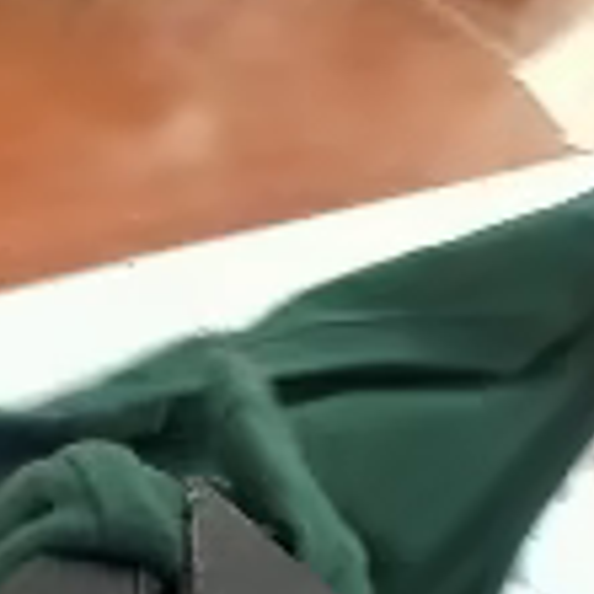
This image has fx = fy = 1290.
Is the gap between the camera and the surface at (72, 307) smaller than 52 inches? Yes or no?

yes

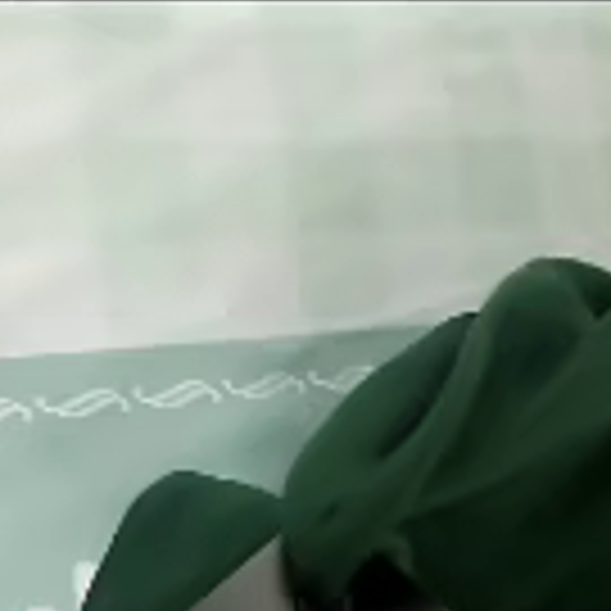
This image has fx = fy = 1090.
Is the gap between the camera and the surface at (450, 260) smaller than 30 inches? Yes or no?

yes

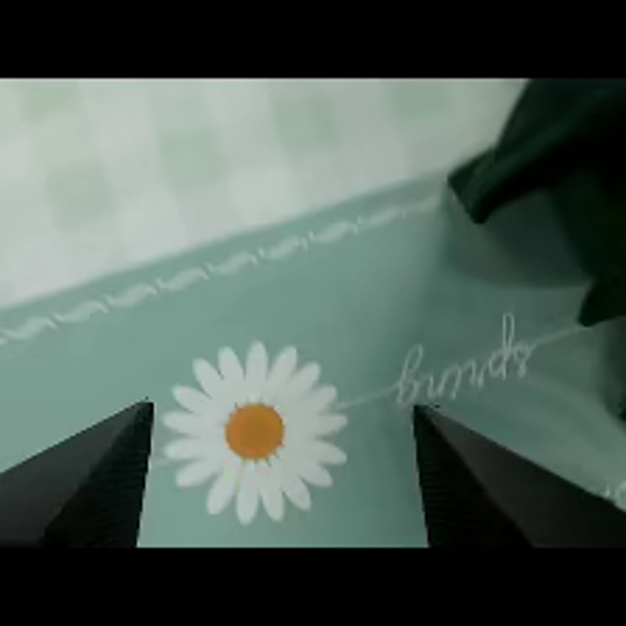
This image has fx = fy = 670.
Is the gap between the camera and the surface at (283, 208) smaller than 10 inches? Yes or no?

no

